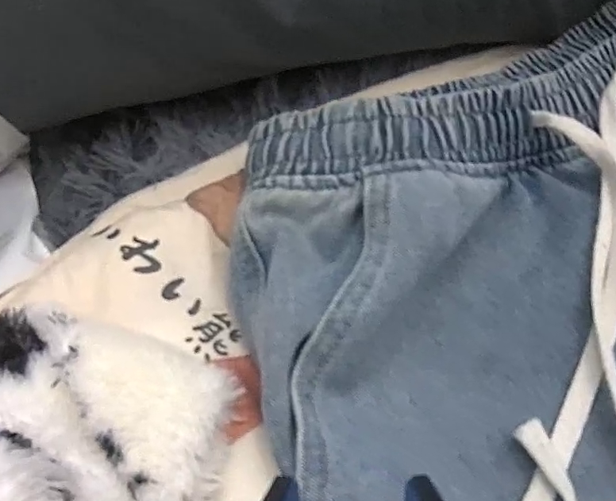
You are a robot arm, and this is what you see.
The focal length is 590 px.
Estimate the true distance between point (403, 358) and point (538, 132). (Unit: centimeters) 14.7 cm
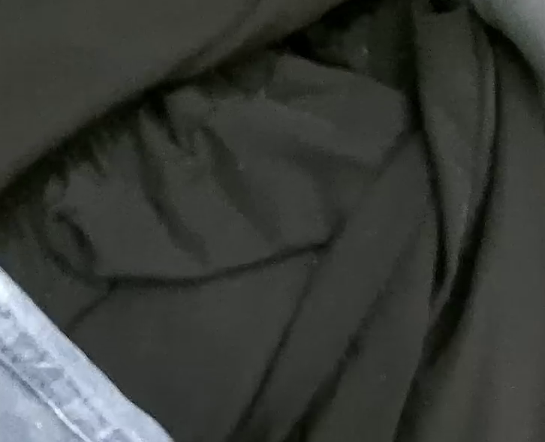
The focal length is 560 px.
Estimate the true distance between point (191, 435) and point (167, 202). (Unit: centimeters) 5.8 cm
